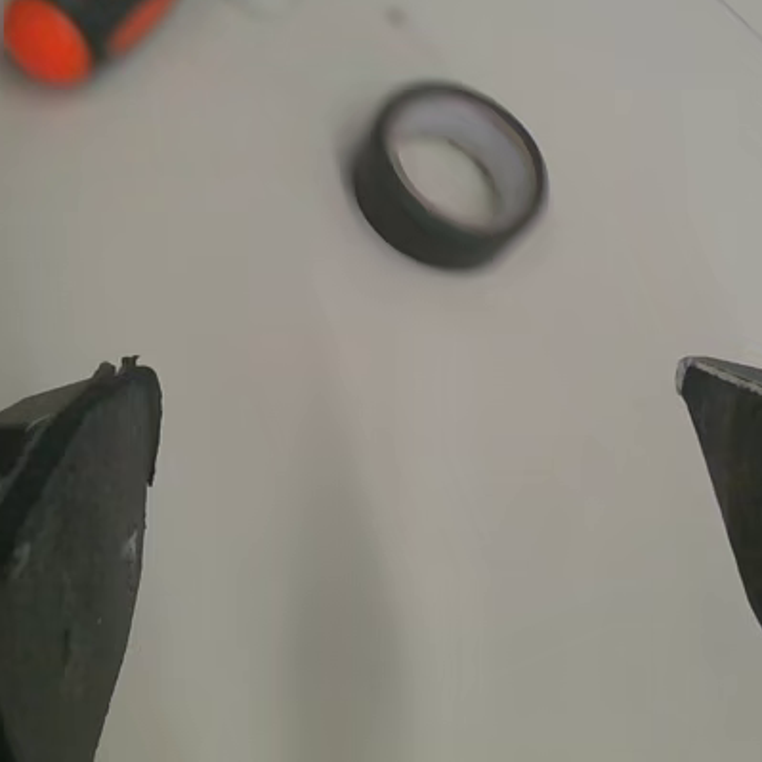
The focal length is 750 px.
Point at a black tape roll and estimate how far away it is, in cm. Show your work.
Position in the image: (453, 113)
Edge pixels: (373, 127), (526, 229)
Size in the image = √((526 − 373)² + (229 − 127)²) = 184 px
True size ≈ 4.7 cm
Depth = focal length × true size ÷ size in the image = 750 × 4.7 ÷ 184 = 19.2 cm
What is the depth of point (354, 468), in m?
0.16
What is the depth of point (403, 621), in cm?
14.9
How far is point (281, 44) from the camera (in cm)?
20.7
